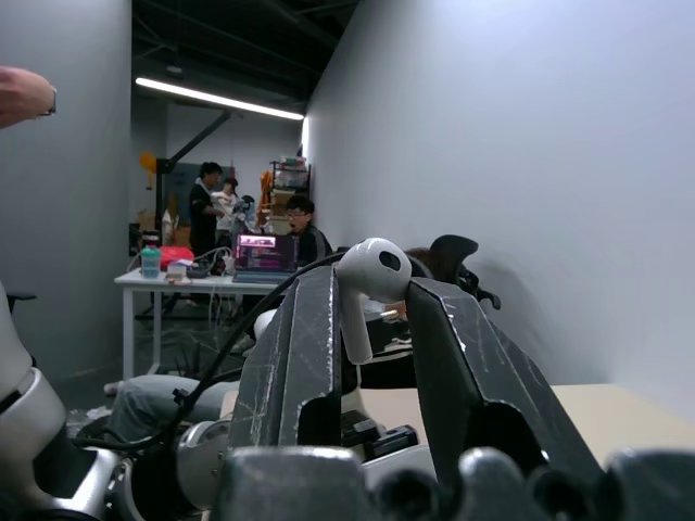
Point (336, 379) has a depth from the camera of 0.061 metres.
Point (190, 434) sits 0.279 metres from the camera.
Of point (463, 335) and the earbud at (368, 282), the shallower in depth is point (463, 335).
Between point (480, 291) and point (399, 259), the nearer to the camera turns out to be point (399, 259).
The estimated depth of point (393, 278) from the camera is 0.101 metres.
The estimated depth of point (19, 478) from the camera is 0.265 metres.
